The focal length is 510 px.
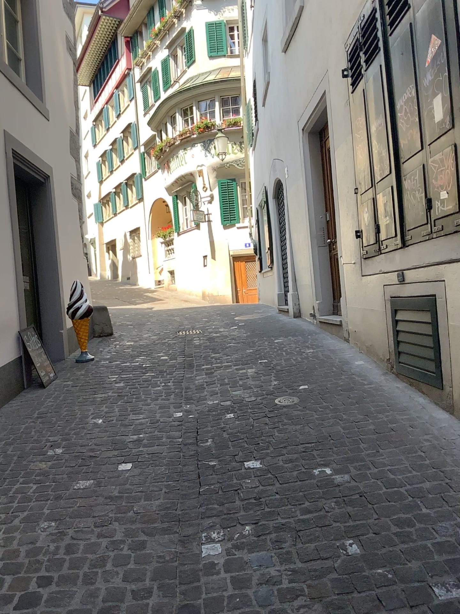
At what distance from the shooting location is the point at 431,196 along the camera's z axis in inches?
130

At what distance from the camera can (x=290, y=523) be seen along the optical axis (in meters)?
2.32

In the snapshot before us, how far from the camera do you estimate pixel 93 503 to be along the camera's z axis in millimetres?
2637

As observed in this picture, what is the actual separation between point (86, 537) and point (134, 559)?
31cm

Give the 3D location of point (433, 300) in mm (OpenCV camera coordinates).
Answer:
(1341, -36, 3387)

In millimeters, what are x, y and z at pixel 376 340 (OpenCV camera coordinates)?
(1337, 325, 4715)

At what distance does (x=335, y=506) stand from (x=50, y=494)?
4.96 ft

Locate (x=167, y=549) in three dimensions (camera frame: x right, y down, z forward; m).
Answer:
(-0.27, 1.05, 2.21)

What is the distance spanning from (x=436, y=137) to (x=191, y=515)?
103 inches

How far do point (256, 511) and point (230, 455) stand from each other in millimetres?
654

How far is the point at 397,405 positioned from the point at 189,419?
149 centimetres

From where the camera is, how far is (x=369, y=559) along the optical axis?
2016mm

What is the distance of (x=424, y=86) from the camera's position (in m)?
3.23

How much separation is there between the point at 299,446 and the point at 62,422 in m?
1.84

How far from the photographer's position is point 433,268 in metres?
3.34

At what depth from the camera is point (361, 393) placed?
395 centimetres

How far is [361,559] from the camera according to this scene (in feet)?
6.63

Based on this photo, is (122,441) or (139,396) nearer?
(122,441)

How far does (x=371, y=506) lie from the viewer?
7.79 ft

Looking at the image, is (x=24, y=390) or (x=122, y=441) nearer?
(x=122, y=441)
